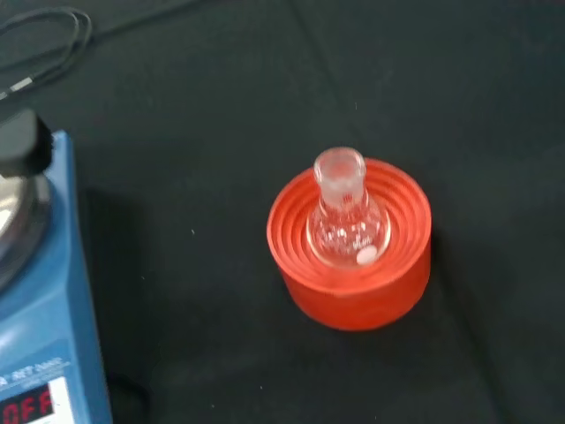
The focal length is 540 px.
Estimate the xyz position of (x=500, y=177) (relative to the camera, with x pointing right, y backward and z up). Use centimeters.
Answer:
(14.4, -36.3, 2.3)

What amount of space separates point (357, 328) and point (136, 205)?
0.658ft

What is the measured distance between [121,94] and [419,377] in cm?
36.4

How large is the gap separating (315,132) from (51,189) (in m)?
0.195

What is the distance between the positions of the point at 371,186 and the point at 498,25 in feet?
0.742

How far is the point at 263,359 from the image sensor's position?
32.1cm

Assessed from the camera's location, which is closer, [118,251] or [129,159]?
[118,251]

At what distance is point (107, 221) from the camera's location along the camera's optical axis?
1.356ft

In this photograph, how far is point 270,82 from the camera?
46.9 cm

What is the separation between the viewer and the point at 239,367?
0.322 meters

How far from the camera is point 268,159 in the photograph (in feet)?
1.368

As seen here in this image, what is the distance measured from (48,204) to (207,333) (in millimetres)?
131

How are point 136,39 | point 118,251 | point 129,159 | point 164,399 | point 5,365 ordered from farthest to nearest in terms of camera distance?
point 136,39
point 129,159
point 118,251
point 164,399
point 5,365

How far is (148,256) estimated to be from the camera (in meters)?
0.385

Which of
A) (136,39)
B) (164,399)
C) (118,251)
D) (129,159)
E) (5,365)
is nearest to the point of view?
(5,365)

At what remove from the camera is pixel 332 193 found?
0.276m

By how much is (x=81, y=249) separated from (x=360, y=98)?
24.0 cm

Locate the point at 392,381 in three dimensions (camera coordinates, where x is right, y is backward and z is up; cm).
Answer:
(5.9, -29.9, -9.3)

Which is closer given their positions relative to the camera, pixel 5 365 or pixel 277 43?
pixel 5 365

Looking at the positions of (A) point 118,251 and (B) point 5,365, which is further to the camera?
(A) point 118,251

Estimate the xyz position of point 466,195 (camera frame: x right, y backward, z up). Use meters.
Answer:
(0.120, -0.360, 0.011)

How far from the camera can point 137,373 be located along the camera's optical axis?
33.4 centimetres

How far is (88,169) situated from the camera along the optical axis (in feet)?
1.483
